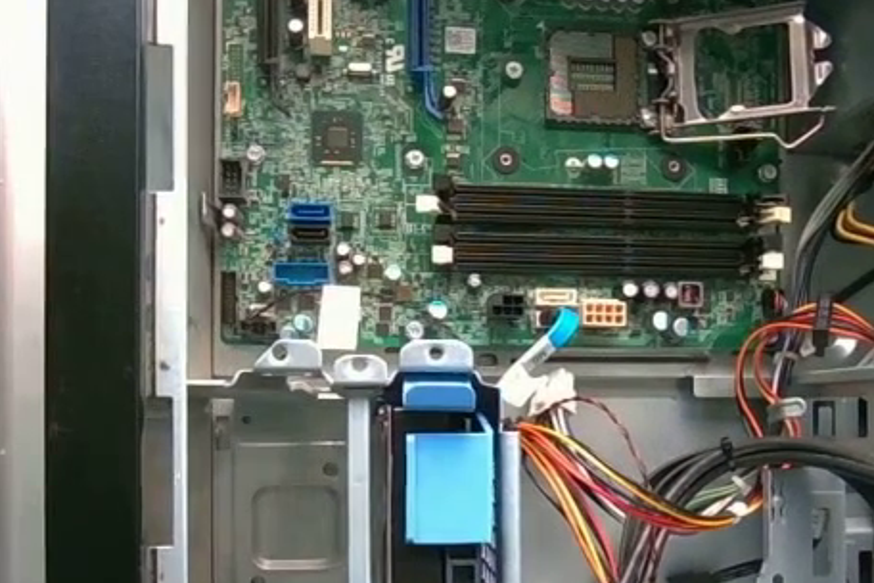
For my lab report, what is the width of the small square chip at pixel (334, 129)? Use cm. ~2.1 centimeters.
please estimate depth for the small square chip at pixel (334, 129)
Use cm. ~31.5 centimeters.
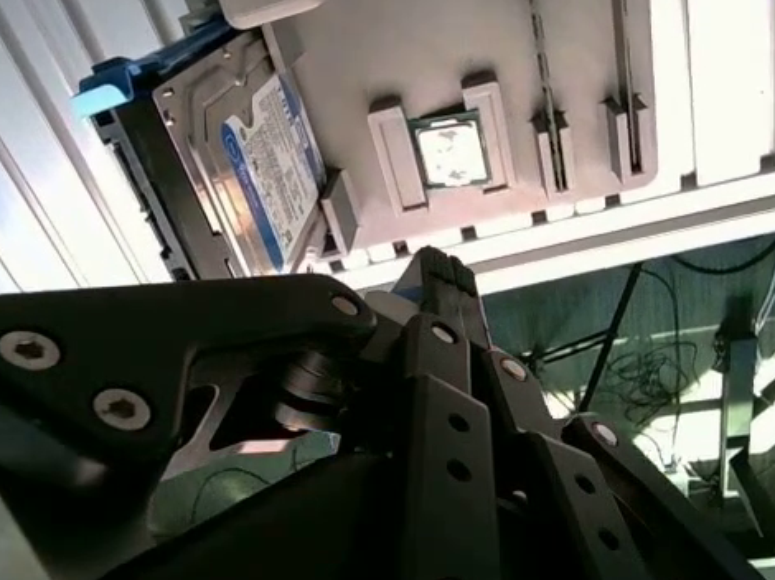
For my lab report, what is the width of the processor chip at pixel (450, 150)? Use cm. ~3.3 centimeters.
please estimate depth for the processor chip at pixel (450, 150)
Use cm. ~32.8 centimeters.
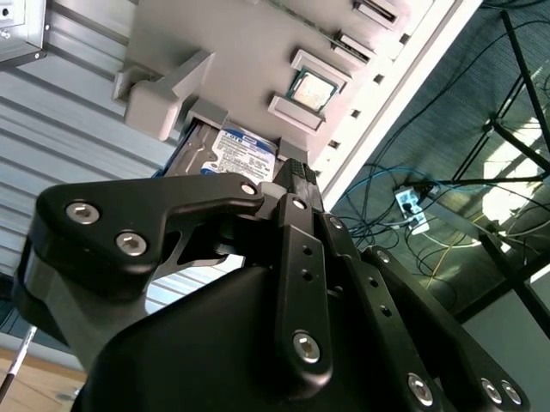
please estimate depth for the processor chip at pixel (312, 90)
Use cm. ~32.4 centimeters.
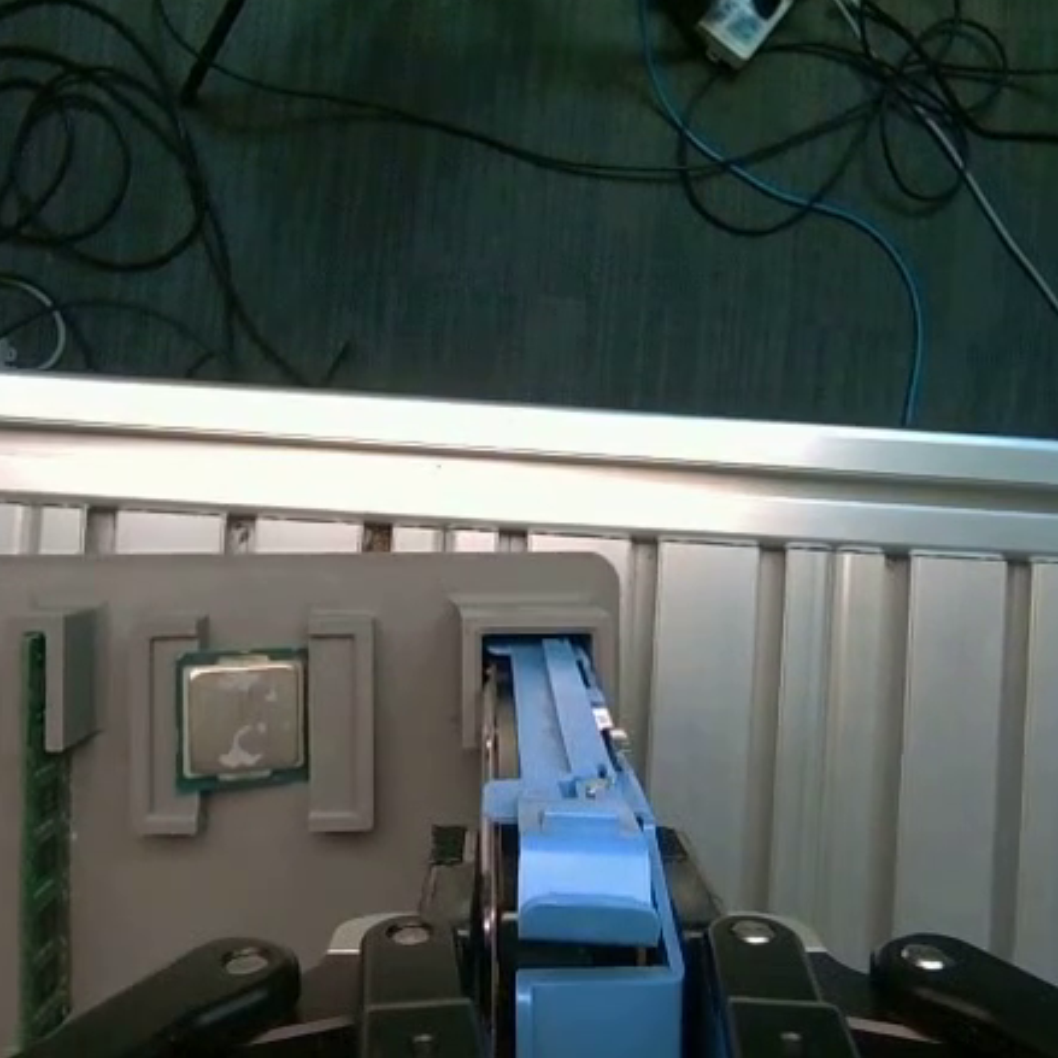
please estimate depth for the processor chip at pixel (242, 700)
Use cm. ~25.7 centimeters.
